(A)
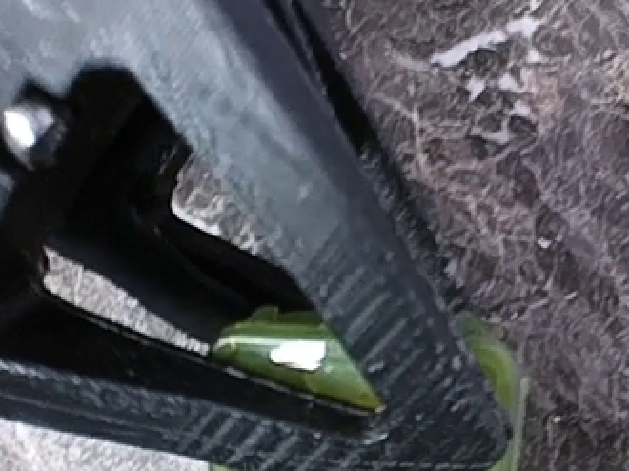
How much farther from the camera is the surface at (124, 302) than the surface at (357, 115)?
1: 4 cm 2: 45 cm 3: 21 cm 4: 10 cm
4: 10 cm
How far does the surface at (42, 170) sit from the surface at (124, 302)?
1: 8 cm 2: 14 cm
2: 14 cm
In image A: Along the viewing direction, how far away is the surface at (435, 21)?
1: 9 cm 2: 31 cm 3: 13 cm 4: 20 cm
4: 20 cm
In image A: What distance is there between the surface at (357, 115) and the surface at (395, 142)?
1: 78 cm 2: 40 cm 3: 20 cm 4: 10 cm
4: 10 cm
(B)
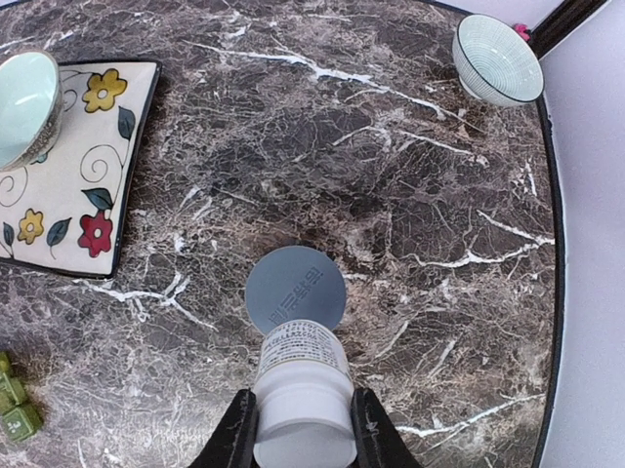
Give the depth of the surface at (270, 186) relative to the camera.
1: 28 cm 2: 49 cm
1: 28 cm
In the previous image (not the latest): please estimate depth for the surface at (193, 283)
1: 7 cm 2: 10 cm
2: 10 cm
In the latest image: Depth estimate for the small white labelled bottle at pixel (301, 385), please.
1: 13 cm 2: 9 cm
2: 9 cm
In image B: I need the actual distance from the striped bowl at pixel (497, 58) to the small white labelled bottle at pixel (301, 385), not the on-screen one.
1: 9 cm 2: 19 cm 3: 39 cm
3: 39 cm
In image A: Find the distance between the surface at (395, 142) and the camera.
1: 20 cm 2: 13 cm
1: 20 cm
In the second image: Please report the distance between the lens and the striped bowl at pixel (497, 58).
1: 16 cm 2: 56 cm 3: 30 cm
3: 30 cm
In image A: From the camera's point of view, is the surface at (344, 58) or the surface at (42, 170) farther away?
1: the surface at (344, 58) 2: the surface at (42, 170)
1: the surface at (344, 58)
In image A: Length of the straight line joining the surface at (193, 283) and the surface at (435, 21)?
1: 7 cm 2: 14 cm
2: 14 cm
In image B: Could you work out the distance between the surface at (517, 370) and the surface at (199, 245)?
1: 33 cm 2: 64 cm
1: 33 cm
